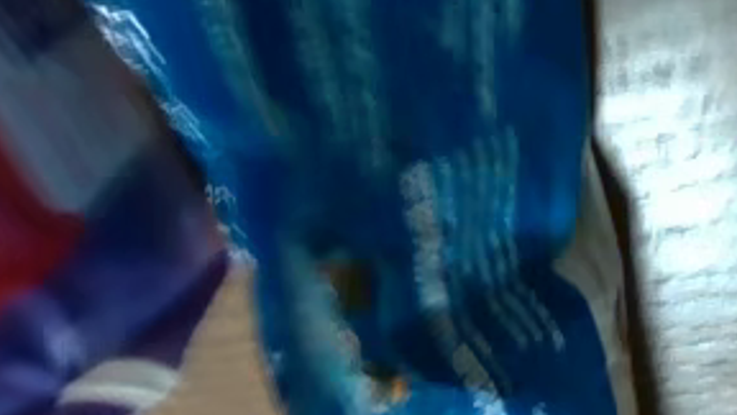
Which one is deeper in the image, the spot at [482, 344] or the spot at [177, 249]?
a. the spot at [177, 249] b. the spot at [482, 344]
a
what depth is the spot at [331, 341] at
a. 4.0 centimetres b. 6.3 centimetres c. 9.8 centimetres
c
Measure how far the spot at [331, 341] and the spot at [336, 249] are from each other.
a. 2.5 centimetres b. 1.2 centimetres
b
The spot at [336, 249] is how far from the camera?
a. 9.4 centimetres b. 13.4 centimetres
a
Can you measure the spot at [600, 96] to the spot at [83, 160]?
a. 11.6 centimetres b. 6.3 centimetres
b
